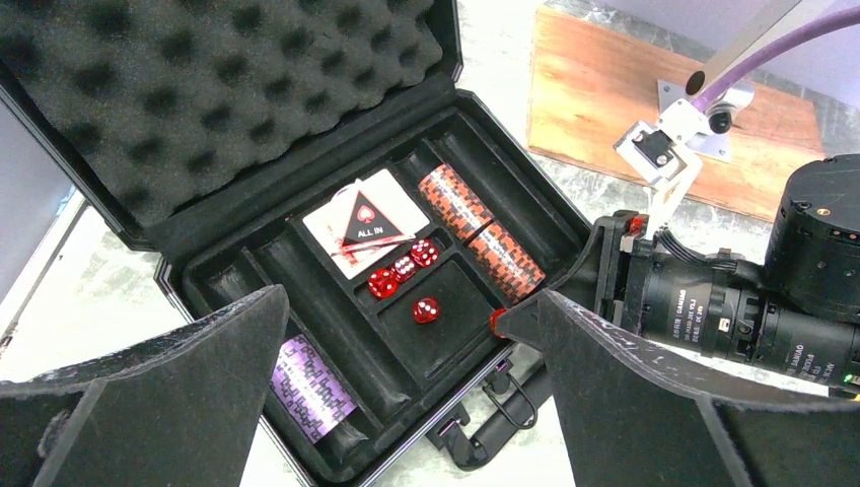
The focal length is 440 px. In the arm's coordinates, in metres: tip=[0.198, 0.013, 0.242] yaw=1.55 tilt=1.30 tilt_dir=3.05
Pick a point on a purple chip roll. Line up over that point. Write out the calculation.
Purple chip roll: pixel (311, 395)
Where the gripper would land: (348, 373)
Gap right in the picture ≈ -0.026 m
Gap up in the picture ≈ -0.020 m
Picture right, in the arm's axes = (cos(yaw), sin(yaw)) = (cos(1.55), sin(1.55)) = (0.021, 1.000)
Picture up, in the arm's axes = (-sin(yaw), cos(yaw)) = (-1.000, 0.021)
Move = gap right × picture right + gap up × picture up = -0.026 × (0.021, 1.000) + (-0.020) × (-1.000, 0.021) = (0.019, -0.026) m
Goal = tip + move = (0.198, 0.013) + (0.019, -0.026) = (0.217, -0.013) m
Distance to move = √(0.019² + (-0.026)²) = 0.032 m
Lined up already (within 0.02 m)? 0.032 ≥ 0.02, so no
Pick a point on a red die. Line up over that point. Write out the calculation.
Red die: pixel (425, 254)
Where the gripper would land: (348, 373)
Gap right in the picture ≈ 0.057 m
Gap up in the picture ≈ 0.101 m
Picture right, in the arm's axes = (cos(yaw), sin(yaw)) = (cos(1.55), sin(1.55)) = (0.021, 1.000)
Picture up, in the arm's axes = (-sin(yaw), cos(yaw)) = (-1.000, 0.021)
Move = gap right × picture right + gap up × picture up = 0.057 × (0.021, 1.000) + 0.101 × (-1.000, 0.021) = (-0.100, 0.059) m
Goal = tip + move = (0.198, 0.013) + (-0.100, 0.059) = (0.098, 0.072) m
Distance to move = √((-0.100)² + 0.059²) = 0.116 m
Lined up already (within 0.02 m)? 0.116 ≥ 0.02, so no
